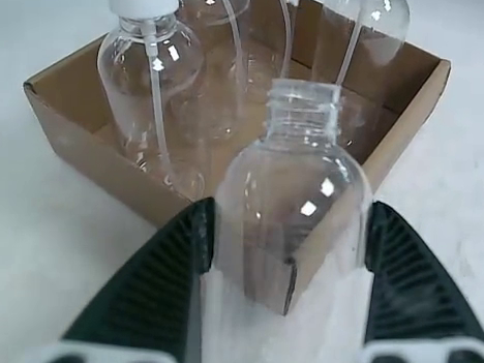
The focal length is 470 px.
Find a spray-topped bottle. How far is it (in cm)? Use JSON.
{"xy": [152, 57], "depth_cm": 17.1}
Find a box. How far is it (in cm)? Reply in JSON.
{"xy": [65, 95], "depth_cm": 22.4}
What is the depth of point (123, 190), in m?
0.23
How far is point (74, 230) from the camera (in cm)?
23.2
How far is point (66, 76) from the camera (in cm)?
22.0
